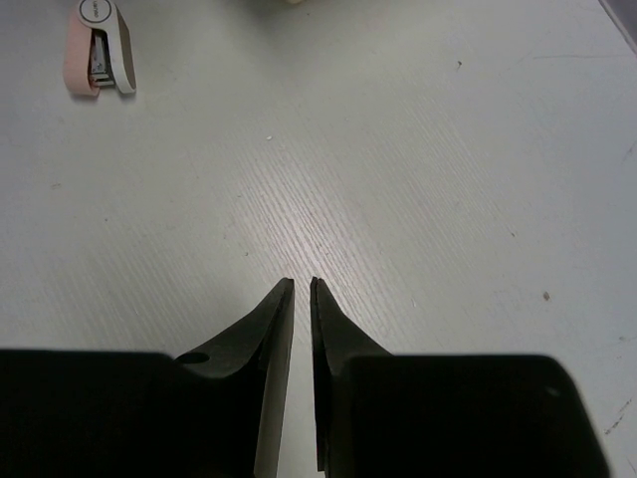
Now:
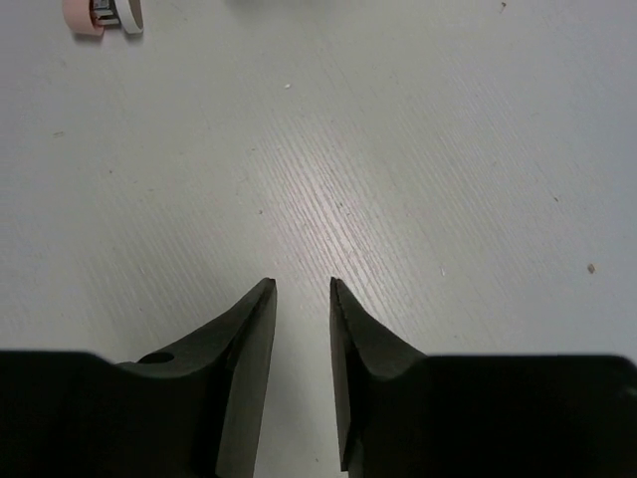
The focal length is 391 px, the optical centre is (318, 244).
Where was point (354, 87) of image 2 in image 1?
[330, 137]
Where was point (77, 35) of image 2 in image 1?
[74, 95]
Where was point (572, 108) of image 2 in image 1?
[523, 152]
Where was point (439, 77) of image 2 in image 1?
[405, 127]
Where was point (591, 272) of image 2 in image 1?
[546, 299]
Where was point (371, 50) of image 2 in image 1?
[344, 104]
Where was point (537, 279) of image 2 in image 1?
[499, 307]
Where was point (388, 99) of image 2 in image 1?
[360, 148]
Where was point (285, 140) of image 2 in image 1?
[268, 187]
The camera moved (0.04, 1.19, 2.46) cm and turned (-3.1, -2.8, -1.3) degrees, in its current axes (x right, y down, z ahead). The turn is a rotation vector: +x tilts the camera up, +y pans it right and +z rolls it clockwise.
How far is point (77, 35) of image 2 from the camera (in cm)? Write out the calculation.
In image 1: (74, 95)
Lens distortion: small
Without the rotation = (74, 95) rotated by (3.1, 2.8, 1.3) degrees = (98, 70)
Shift in y = 70 - 35 = 35 px
Pixels from centre = 70 - 244 = -174 px
Depth = (focal length * move down - pixels from centre * move ahead) / shift = (391 * 1.19 - (-174) * 2.46) / 35 = (465.29 - (-428.04)) / 35 = 893.33 / 35 = 25.5 cm
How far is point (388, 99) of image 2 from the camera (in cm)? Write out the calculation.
In image 1: (360, 148)
Lens distortion: small
Without the rotation = (360, 148) rotated by (3.1, 2.8, 1.3) degrees = (383, 126)
Shift in y = 126 - 99 = 27 px
Pixels from centre = 126 - 244 = -118 px
Depth = (focal length * move down - pixels from centre * move ahead) / shift = (391 * 1.19 - (-118) * 2.46) / 27 = (465.29 - (-290.28)) / 27 = 755.57 / 27 = 28.0 cm
